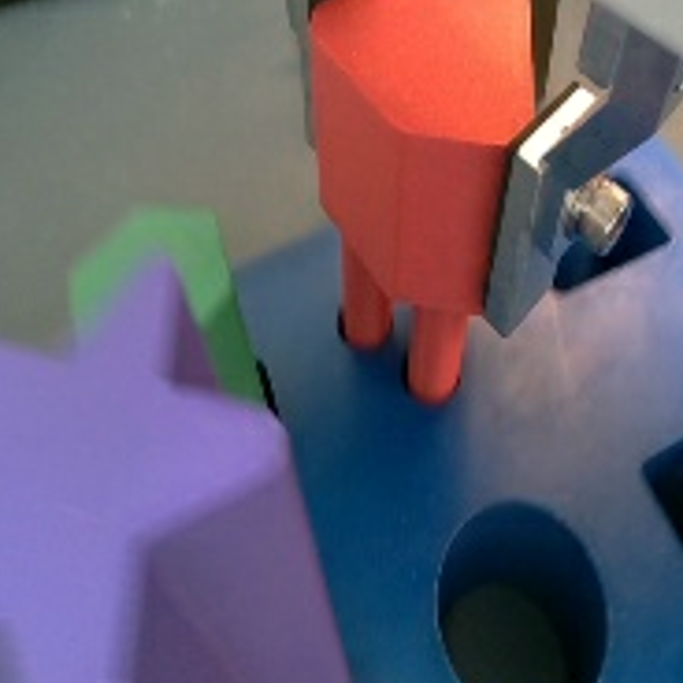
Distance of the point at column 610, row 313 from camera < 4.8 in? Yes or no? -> No.
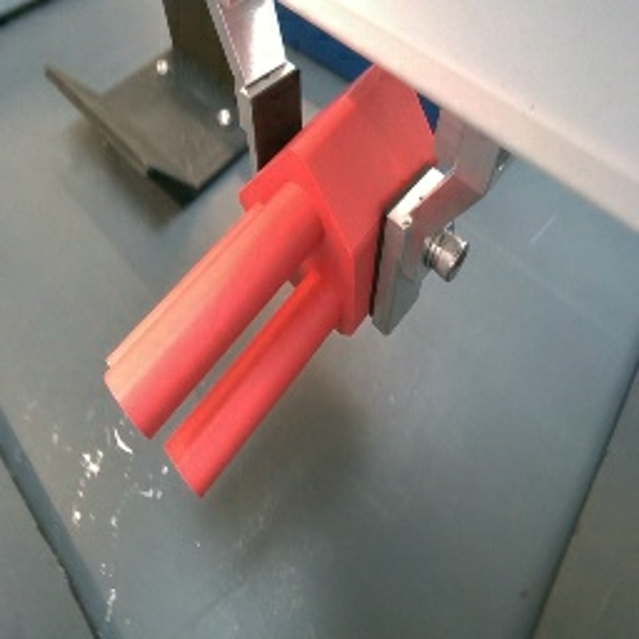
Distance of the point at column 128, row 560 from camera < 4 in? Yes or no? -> No.
